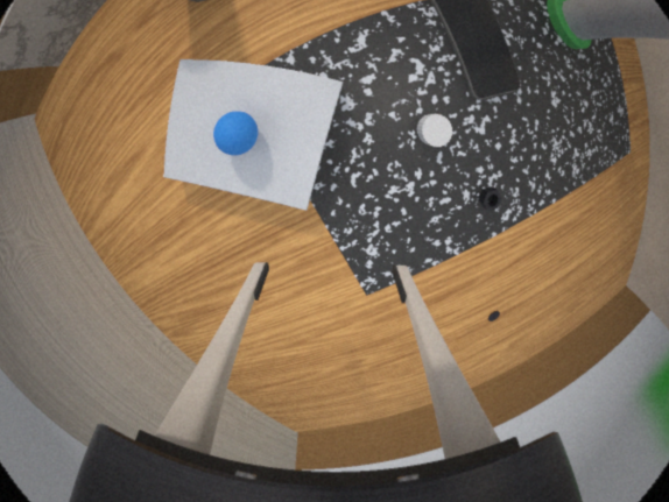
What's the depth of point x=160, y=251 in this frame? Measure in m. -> ~0.309m
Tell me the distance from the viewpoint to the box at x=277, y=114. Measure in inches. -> ~7.8in
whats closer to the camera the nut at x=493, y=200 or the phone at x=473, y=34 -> the phone
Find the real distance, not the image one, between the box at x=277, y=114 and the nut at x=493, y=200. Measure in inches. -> ~10.6in
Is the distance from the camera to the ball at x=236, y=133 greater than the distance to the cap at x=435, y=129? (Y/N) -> N
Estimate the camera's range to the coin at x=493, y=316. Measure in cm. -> ~37.8cm
